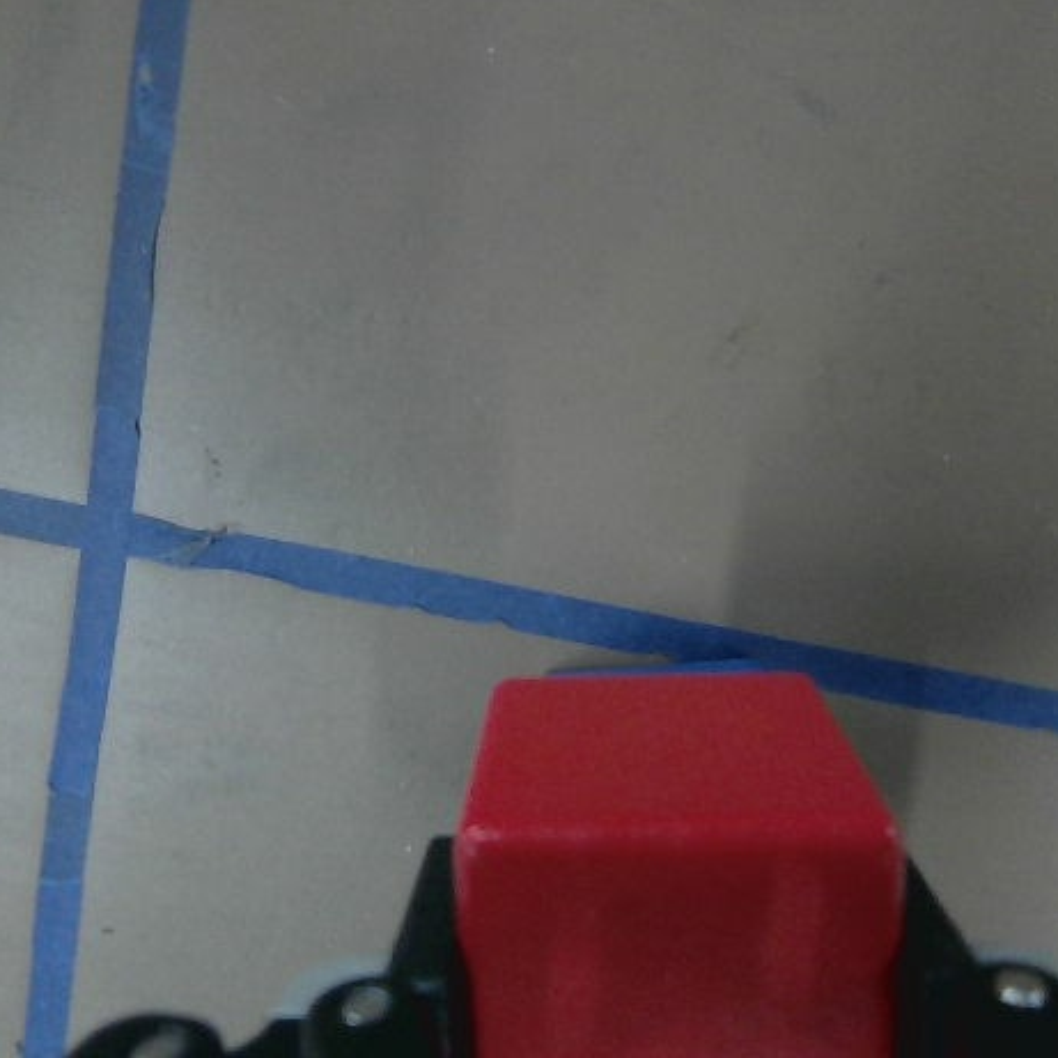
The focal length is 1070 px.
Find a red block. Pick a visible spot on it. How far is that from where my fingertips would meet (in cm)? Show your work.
Where the fingertips would meet: at (660, 894), depth ≈ 16.0 cm
Red block: at (680, 861), depth ≈ 11.8 cm
Ahead = object depth − fingertip depth = 11.8 − 16.0 = -4.2 cm
Right of the fingertips ≈ -0.1 cm
Down from the fingertips ≈ -1.9 cm
Distance = √(ahead² + right² + down²) = √((-4.2)² + (-0.1)² + (-1.9)²) = 4.6 cm
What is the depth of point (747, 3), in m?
0.209
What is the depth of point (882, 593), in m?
0.230
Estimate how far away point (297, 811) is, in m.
0.241
